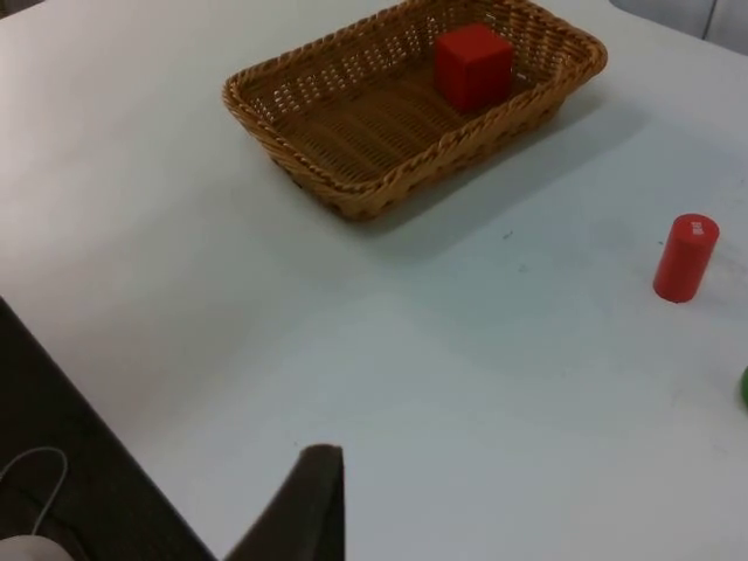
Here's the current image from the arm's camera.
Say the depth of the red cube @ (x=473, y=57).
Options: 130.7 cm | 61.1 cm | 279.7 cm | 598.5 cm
61.1 cm
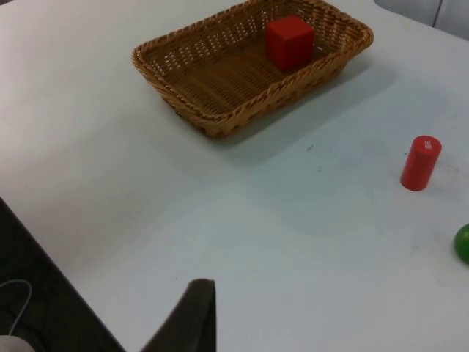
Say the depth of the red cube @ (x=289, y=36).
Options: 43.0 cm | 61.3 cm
61.3 cm
